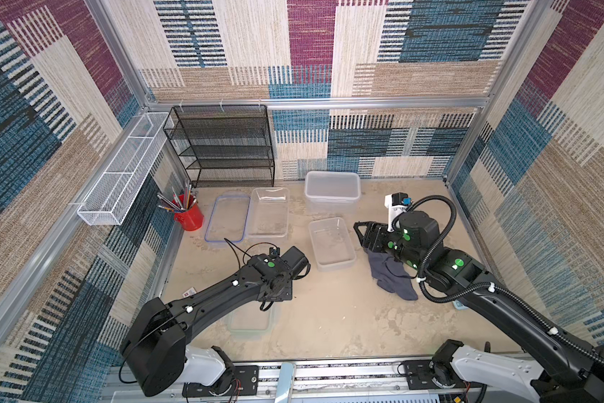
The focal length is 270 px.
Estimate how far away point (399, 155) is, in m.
1.181
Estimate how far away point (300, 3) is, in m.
0.736
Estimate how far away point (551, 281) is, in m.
0.751
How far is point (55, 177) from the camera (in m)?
0.614
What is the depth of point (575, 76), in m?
0.666
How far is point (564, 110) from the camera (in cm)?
69.5
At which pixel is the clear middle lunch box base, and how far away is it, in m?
(333, 247), 1.013 m
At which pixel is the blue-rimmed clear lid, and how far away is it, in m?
(228, 218), 1.114 m
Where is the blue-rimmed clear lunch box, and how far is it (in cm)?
(268, 210), 113.4 cm
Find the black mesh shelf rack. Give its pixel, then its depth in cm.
(218, 145), 111.2 cm
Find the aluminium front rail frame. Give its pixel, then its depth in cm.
(344, 386), 74.2 cm
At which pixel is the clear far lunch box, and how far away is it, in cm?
(327, 191), 105.1 cm
